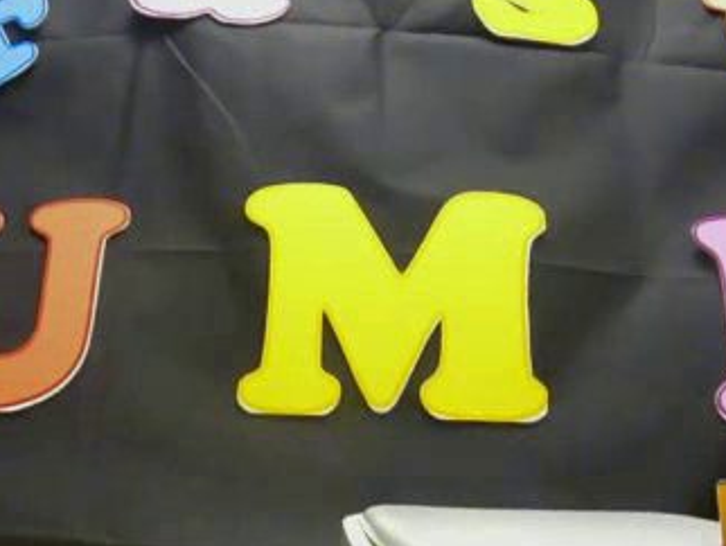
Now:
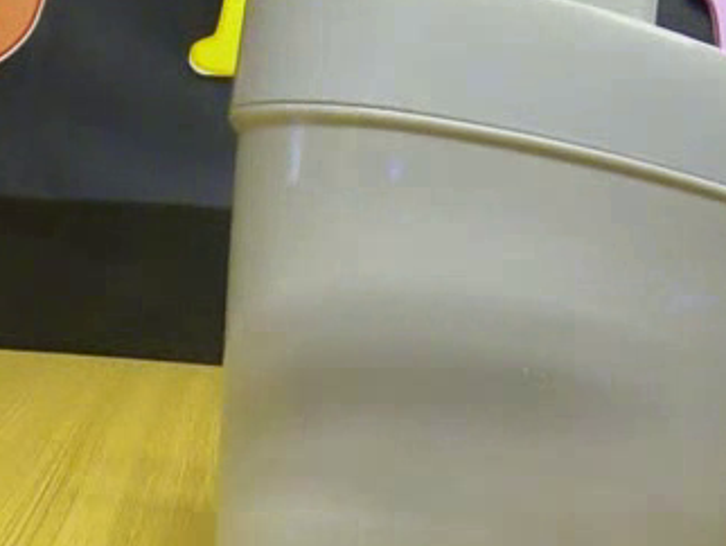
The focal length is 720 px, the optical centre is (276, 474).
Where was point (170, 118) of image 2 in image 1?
[225, 462]
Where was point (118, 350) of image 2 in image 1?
out of view
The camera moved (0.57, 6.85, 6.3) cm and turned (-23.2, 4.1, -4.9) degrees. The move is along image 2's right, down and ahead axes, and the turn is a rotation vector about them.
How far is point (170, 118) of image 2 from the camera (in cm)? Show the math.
Same point in image 1: (225, 462)
Lens distortion: too large to triangulate
Estimated depth ~ 61.2 cm
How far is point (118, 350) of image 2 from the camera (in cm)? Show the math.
Same point in image 1: out of view, so can't triangulate
Estimated depth ~ 71.4 cm
